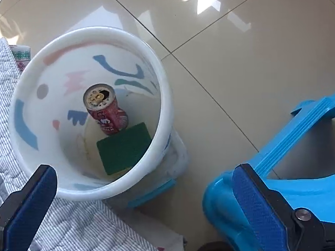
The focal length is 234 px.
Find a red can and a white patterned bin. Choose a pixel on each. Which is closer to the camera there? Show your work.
Red can: at (105, 110), depth ≈ 31.9 cm
White patterned bin: at (22, 124), depth ≈ 25.1 cm
Depths: 25.1 < 31.9
Answer: white patterned bin
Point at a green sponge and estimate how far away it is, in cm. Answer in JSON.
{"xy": [125, 148], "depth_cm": 35.8}
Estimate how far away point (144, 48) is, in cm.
23.1
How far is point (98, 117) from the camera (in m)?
0.326
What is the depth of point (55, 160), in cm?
27.5
